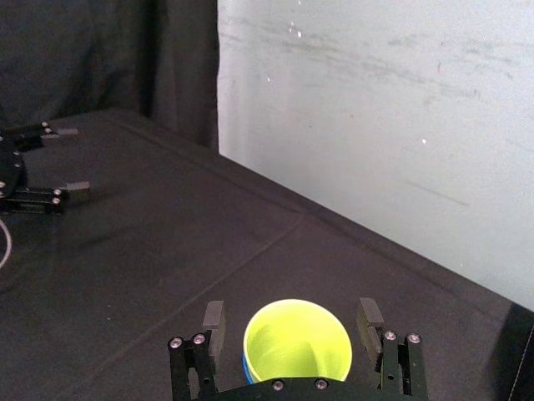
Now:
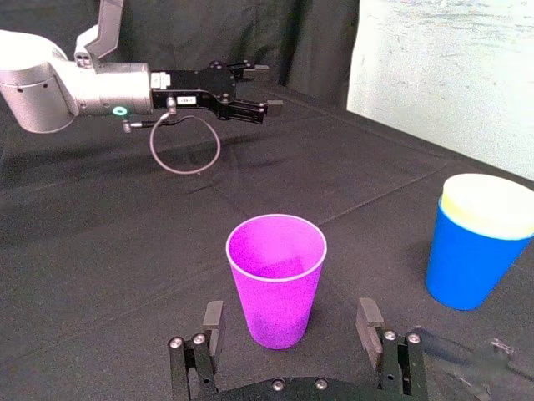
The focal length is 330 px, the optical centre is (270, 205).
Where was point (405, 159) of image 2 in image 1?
[260, 216]
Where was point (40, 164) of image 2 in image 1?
out of view
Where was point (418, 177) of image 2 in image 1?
[270, 242]
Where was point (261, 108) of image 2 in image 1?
[56, 197]
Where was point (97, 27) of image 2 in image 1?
out of view
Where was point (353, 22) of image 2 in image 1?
[214, 47]
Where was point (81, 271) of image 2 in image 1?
out of view
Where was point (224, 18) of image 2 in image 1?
[54, 40]
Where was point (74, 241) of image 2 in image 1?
out of view
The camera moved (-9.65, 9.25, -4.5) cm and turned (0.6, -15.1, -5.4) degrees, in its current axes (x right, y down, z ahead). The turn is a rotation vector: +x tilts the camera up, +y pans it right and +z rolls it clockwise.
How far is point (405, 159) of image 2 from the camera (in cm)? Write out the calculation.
Match in image 1: (260, 216)
Lens distortion: small
Without the rotation = (260, 216) rotated by (-0.6, 15.1, 5.4) degrees = (347, 223)
Parallax in y = 223 - 159 = 64 px
Pixels from centre = 223 - 205 = 18 px
Depth = (focal length · move down - pixels from centre · move ahead) / parallax = (330 · 9.25 - 18 · (-4.5)) / 64 = (3052.5 - (-81)) / 64 = 3133.5 / 64 = 49.0 cm
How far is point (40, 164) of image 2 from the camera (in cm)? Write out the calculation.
Match in image 1: out of view, so can't triangulate
Depth ≈ 49.0 cm
